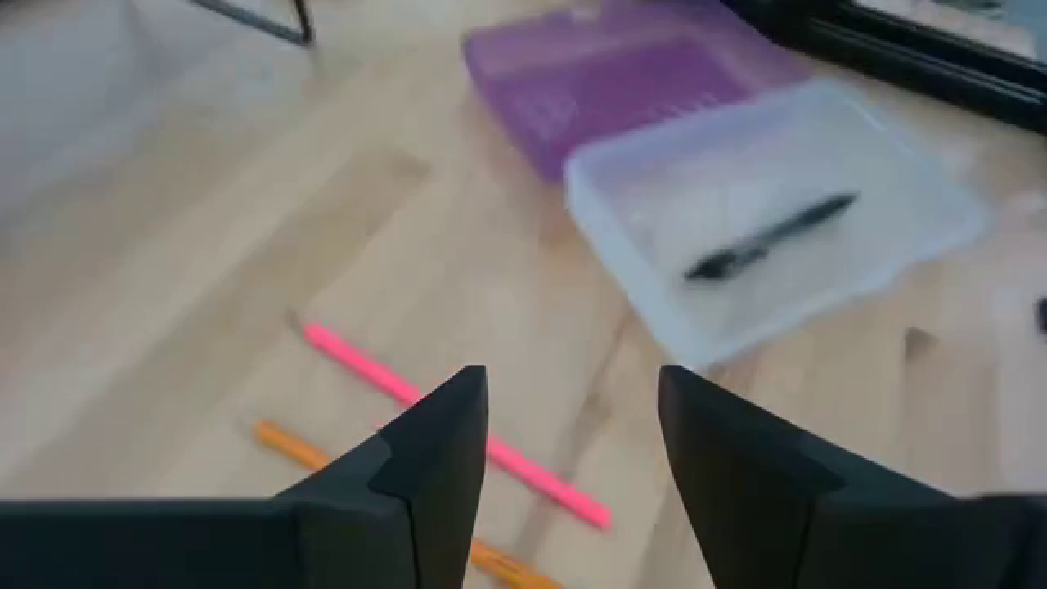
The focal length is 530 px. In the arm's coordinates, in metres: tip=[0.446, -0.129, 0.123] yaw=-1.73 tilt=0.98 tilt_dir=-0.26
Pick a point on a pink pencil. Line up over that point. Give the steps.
Pink pencil: pixel (586, 508)
Spot straight below the gripper: (509, 527)
Error right in the picture ≈ 0.031 m
Error up in the picture ≈ 0.007 m
Picture right, in the arm's axes = (cos(yaw), sin(yaw)) = (cos(-1.73), sin(-1.73)) = (-0.159, -0.987)
Picture up, in the arm's axes = (-sin(yaw), cos(yaw)) = (0.987, -0.159)
Move = error right × picture right + error up × picture up = 0.031 × (-0.159, -0.987) + 0.007 × (0.987, -0.159) = (0.002, -0.032) m
New position = tip + move = (0.446, -0.129) + (0.002, -0.032) = (0.448, -0.161) m
Distance to move = √(0.002² + (-0.032)²) = 0.032 m
Already lined up (within 0.02 m)? 0.032 ≥ 0.02, so no
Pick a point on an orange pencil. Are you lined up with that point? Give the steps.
Orange pencil: pixel (481, 558)
Spot straight below the gripper: (509, 527)
Error right in the picture ≈ -0.010 m
Error up in the picture ≈ -0.012 m
Picture right, in the arm's axes = (cos(yaw), sin(yaw)) = (cos(-1.73), sin(-1.73)) = (-0.159, -0.987)
Picture up, in the arm's axes = (-sin(yaw), cos(yaw)) = (0.987, -0.159)
Move = error right × picture right + error up × picture up = -0.010 × (-0.159, -0.987) + (-0.012) × (0.987, -0.159) = (-0.010, 0.012) m
New position = tip + move = (0.446, -0.129) + (-0.010, 0.012) = (0.436, -0.117) m
Distance to move = √((-0.010)² + 0.012²) = 0.016 m
Lined up (within 0.02 m)? 0.016 < 0.02, so yes
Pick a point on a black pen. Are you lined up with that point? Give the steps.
Black pen: pixel (717, 267)
Spot straight below the gripper: (509, 527)
Error right in the picture ≈ 0.109 m
Error up in the picture ≈ 0.133 m
Picture right, in the arm's axes = (cos(yaw), sin(yaw)) = (cos(-1.73), sin(-1.73)) = (-0.159, -0.987)
Picture up, in the arm's axes = (-sin(yaw), cos(yaw)) = (0.987, -0.159)
Move = error right × picture right + error up × picture up = 0.109 × (-0.159, -0.987) + 0.133 × (0.987, -0.159) = (0.114, -0.129) m
New position = tip + move = (0.446, -0.129) + (0.114, -0.129) = (0.560, -0.258) m
Distance to move = √(0.114² + (-0.129)²) = 0.172 m
Lined up (within 0.02 m)? 0.172 ≥ 0.02, so no
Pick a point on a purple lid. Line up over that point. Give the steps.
Purple lid: pixel (591, 72)
Spot straight below the gripper: (509, 527)
Error right in the picture ≈ 0.053 m
Error up in the picture ≈ 0.308 m
Picture right, in the arm's axes = (cos(yaw), sin(yaw)) = (cos(-1.73), sin(-1.73)) = (-0.159, -0.987)
Picture up, in the arm's axes = (-sin(yaw), cos(yaw)) = (0.987, -0.159)
Move = error right × picture right + error up × picture up = 0.053 × (-0.159, -0.987) + 0.308 × (0.987, -0.159) = (0.296, -0.101) m
New position = tip + move = (0.446, -0.129) + (0.296, -0.101) = (0.742, -0.230) m
Distance to move = √(0.296² + (-0.101)²) = 0.313 m
Already lined up (within 0.02 m)? 0.313 ≥ 0.02, so no
